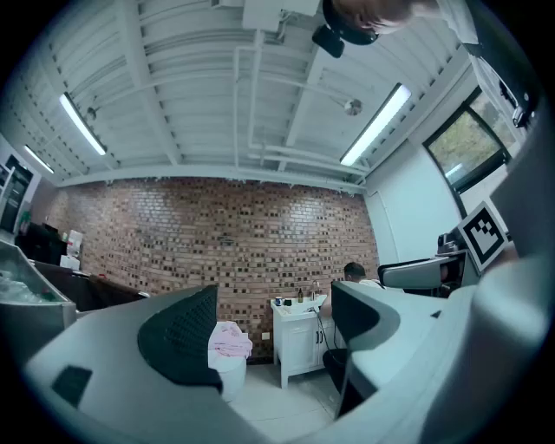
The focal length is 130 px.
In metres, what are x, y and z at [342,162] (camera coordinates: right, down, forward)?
(0.935, -0.821, 1.666)

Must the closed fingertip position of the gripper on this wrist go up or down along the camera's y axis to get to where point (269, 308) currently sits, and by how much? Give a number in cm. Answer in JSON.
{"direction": "down", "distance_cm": 99.0}

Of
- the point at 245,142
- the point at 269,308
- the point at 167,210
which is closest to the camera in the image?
the point at 269,308

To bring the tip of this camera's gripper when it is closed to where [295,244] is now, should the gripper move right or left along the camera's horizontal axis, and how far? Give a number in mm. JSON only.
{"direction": "right", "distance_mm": 247}

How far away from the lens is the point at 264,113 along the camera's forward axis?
1413mm

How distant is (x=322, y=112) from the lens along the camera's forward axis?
1393 mm

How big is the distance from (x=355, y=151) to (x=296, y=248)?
150.6 cm

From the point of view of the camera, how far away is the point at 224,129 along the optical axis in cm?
159.8

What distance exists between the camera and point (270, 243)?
5.512ft

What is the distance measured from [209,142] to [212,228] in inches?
53.60

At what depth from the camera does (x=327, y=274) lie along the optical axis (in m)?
1.663

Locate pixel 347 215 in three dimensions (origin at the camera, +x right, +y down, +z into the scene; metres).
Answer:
(1.229, -0.083, 2.110)

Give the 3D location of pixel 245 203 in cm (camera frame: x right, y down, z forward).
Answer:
(-43.0, -24.0, 182.4)

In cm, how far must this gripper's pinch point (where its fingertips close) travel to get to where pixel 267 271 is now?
154.7

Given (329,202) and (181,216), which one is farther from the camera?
(329,202)

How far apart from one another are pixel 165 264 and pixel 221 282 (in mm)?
775

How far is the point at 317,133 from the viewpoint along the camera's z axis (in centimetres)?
170.1

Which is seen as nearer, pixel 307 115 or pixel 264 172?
pixel 307 115

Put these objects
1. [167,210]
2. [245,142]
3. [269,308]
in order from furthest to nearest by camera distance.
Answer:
[245,142], [167,210], [269,308]

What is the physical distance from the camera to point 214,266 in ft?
4.739

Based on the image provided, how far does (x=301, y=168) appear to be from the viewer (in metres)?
2.396

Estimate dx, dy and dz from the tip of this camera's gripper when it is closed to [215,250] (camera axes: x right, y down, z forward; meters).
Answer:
(-0.757, 0.317, 1.406)

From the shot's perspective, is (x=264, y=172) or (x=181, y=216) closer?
(x=181, y=216)

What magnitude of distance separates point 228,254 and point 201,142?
5.821 ft

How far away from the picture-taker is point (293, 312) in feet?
3.961

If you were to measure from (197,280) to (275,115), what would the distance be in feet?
7.493

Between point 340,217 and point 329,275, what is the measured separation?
96.2 cm
